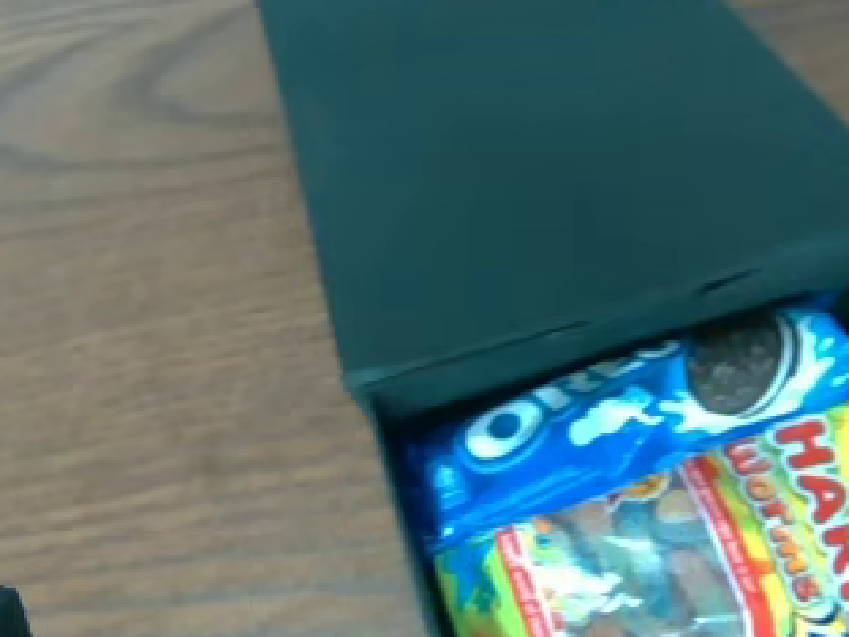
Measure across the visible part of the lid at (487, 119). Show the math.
Real size ≈ 20.2 cm
Edge pixels: (299, 173), (759, 42)
Size in the image = √((759 − 299)² + (173 − 42)²) = 478 px
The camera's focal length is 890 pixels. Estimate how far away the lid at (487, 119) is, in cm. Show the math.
Depth = focal length × real size / size in the image = 890 × 20.2 / 478 = 37.6 cm
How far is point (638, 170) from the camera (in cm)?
33.1
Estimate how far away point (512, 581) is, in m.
0.32
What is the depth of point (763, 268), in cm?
29.2
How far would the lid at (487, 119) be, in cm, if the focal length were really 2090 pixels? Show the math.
Depth = focal length × real size / size in the image = 2090 × 20.2 / 478 = 88.3 cm
